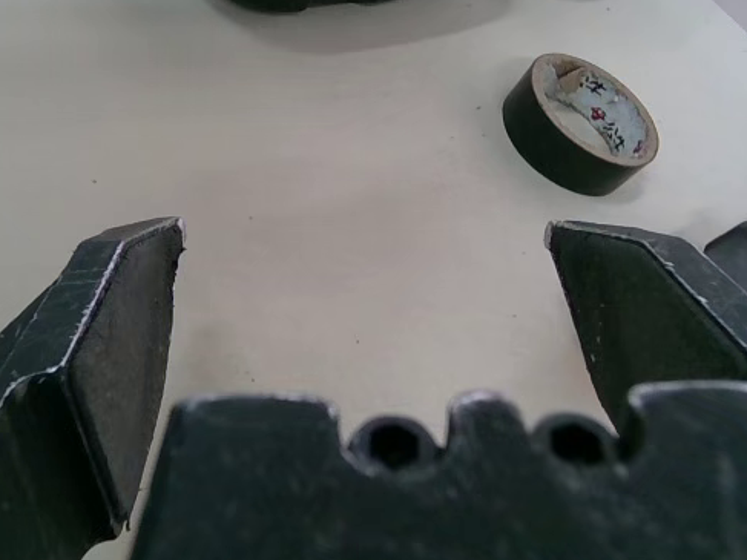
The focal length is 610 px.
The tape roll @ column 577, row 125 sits 0.219 m from the camera.
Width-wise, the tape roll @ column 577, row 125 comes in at 0.049 m.
